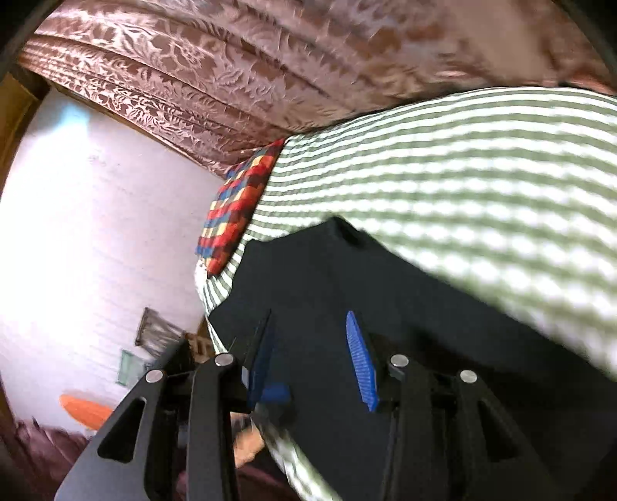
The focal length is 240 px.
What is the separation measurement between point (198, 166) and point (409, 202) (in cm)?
181.9

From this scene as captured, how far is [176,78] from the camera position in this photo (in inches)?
15.23

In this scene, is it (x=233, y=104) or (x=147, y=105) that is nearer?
(x=233, y=104)

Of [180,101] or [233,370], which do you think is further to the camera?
[180,101]

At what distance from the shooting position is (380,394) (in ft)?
0.21

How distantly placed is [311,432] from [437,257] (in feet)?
0.66

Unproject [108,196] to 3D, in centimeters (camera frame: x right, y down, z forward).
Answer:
(-152.9, -47.6, 128.5)

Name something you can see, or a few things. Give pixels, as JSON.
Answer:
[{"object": "pale wall", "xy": [96, 216]}, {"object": "pants", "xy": [347, 293]}]

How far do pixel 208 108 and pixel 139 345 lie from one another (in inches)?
74.39

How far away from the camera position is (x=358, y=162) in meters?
0.34

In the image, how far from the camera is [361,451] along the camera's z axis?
14.1 cm

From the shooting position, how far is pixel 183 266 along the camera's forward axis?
1.71 m

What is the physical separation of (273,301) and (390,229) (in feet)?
0.61

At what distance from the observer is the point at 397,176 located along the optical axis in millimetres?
264

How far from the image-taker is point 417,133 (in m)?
0.26

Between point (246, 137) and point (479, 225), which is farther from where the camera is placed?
point (246, 137)

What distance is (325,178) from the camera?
40.2cm

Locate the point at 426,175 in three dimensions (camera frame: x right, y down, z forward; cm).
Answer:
(13.2, -9.3, 23.1)
